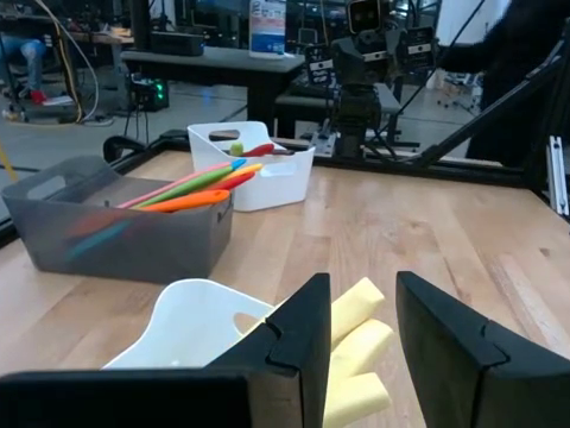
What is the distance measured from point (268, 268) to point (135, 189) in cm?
19.7

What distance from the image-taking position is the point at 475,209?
59.4 cm

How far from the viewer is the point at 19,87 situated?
14.137 feet

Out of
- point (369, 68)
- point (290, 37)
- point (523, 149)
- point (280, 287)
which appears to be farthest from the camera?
point (290, 37)

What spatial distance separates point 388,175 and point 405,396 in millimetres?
508

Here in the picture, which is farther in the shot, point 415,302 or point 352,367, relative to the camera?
point 352,367

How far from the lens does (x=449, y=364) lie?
0.067 metres

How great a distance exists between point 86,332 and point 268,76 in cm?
87.3

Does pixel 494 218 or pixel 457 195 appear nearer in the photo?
pixel 494 218

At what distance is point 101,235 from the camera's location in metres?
0.371

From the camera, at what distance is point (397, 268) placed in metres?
0.431

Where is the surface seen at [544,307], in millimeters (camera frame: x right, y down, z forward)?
(270, 97, 371)

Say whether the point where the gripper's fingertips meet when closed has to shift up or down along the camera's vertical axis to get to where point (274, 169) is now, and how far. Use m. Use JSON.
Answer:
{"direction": "up", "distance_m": 0.081}

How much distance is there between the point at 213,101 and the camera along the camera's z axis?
4.932 metres

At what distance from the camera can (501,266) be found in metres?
0.441

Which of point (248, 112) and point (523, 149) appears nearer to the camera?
point (523, 149)

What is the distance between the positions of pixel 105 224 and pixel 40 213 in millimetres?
60

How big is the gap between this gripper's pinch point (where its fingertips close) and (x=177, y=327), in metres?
0.188

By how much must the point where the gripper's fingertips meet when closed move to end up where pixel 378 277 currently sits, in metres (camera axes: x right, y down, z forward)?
(0.081, 0.049, 0.305)

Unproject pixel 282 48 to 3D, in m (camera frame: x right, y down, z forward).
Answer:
(-0.006, -0.510, 1.193)

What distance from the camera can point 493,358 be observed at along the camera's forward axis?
0.185 feet

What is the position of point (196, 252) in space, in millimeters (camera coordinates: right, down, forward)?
(-82, 37, 373)

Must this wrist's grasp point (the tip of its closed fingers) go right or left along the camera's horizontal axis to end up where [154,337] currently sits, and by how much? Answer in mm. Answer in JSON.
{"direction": "left", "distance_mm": 103}

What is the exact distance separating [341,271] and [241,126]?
0.379 m

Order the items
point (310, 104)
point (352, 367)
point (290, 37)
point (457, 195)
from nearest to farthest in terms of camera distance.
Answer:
point (352, 367)
point (457, 195)
point (310, 104)
point (290, 37)

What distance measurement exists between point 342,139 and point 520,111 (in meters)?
0.369

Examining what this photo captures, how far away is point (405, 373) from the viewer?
29.3 centimetres
